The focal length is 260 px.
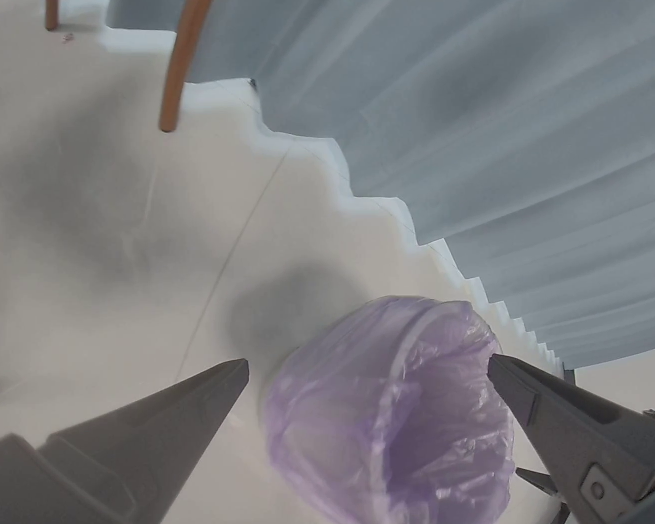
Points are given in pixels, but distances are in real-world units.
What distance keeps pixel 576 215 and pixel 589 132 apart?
20.8 cm

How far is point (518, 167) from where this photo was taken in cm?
36.5

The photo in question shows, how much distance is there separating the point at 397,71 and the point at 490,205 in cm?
29.9

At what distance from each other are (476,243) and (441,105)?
0.40 meters

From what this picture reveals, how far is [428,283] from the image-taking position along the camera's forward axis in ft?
2.08

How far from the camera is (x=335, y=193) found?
0.52 metres

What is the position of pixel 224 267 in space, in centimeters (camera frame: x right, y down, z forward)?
(-14.3, 0.9, 35.2)

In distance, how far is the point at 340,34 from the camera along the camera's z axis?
23.6 cm

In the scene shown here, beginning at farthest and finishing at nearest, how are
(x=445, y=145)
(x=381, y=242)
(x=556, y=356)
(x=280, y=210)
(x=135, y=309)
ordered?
1. (x=556, y=356)
2. (x=381, y=242)
3. (x=280, y=210)
4. (x=445, y=145)
5. (x=135, y=309)

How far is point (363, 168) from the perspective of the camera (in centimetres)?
43.4

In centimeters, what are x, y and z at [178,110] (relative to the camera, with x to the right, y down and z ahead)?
(-22.1, -21.0, 31.2)

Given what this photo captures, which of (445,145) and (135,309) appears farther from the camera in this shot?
(445,145)

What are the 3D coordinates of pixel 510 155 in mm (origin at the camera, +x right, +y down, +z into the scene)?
(323, -186, 365)

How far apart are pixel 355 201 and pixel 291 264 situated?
0.22 metres

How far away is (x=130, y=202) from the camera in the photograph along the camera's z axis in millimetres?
288

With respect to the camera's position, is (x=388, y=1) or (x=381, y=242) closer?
(x=388, y=1)

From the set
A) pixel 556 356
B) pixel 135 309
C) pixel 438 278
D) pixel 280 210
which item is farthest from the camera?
pixel 556 356

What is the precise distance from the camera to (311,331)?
40.5cm

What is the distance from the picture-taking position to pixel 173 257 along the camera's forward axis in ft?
1.02

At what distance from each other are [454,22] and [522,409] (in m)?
0.42

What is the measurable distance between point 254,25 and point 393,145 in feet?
0.92

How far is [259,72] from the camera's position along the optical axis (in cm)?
38.5

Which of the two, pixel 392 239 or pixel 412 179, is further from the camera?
pixel 392 239
